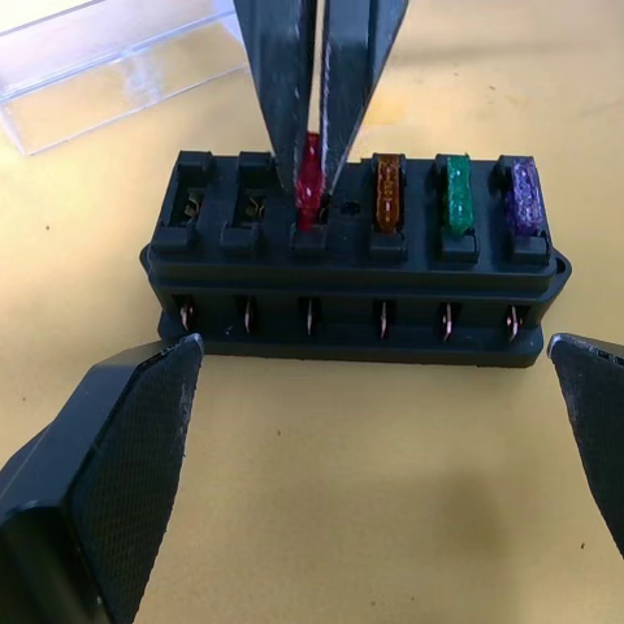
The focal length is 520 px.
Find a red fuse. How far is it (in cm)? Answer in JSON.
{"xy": [389, 161], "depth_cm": 12.7}
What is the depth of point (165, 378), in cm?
8.3
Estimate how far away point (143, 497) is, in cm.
7.3
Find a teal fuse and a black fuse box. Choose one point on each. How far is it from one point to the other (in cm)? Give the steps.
Teal fuse: pixel (459, 165), depth ≈ 12.5 cm
Black fuse box: pixel (341, 289), depth ≈ 12.0 cm
Gap across the image ≈ 4.2 cm
Depth gap = 12.5 − 12.0 = 0.5 cm
Distance = √(gap across the image² + depth gap²) = √(4.2² + 0.5²) = 4.2 cm
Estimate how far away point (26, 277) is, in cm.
15.2
